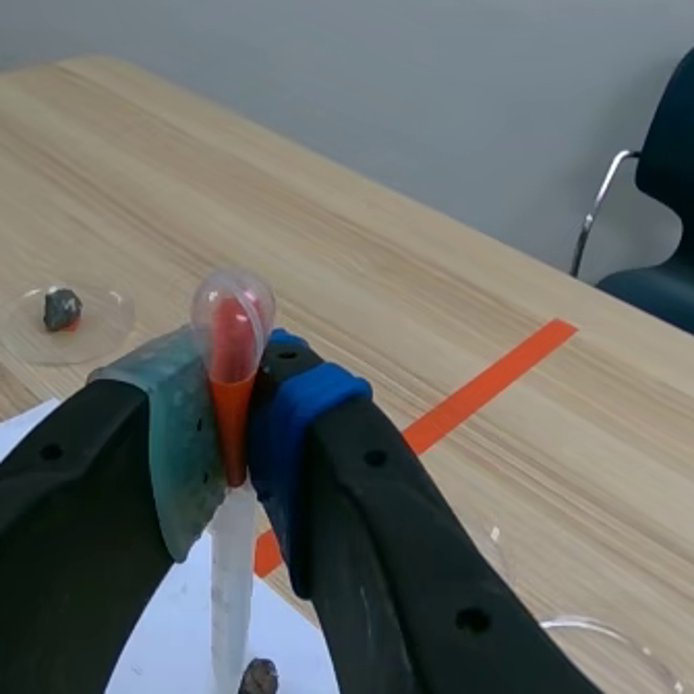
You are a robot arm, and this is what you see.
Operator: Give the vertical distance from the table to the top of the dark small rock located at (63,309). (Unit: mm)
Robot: 16
